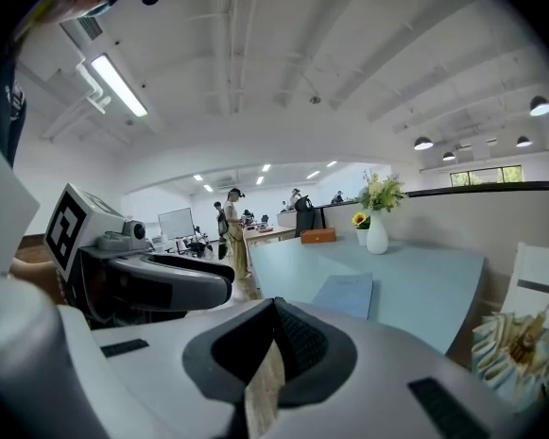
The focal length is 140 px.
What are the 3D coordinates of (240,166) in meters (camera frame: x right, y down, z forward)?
(-0.698, -1.092, 2.815)

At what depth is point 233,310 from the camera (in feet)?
0.274

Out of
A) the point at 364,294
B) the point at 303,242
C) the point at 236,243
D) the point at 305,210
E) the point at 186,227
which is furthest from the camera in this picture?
the point at 186,227

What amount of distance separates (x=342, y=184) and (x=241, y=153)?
410.6 centimetres

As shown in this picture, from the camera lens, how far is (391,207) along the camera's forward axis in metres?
0.550

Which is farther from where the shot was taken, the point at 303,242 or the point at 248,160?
the point at 248,160

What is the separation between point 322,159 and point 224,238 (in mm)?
2846

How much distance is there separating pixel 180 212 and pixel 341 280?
4.596 meters

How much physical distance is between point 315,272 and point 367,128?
483.6 centimetres

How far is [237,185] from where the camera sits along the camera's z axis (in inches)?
208.58

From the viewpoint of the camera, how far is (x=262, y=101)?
2638 millimetres

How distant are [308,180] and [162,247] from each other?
17.543ft

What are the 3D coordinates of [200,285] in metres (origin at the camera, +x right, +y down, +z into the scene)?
(-0.053, 0.047, 0.089)

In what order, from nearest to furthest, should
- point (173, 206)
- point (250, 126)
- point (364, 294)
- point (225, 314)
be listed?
point (225, 314), point (364, 294), point (250, 126), point (173, 206)

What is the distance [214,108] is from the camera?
241.1 cm

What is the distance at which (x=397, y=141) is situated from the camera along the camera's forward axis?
3.576 metres

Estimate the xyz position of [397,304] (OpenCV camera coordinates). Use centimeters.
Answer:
(29.2, 19.8, 23.9)

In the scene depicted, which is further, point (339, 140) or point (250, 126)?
point (339, 140)

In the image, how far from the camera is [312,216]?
137.0 cm

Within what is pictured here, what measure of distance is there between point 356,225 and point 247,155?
2691mm

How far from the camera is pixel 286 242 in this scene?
1.149 metres

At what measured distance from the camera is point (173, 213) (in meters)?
3.778

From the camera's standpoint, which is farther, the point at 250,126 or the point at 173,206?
the point at 173,206
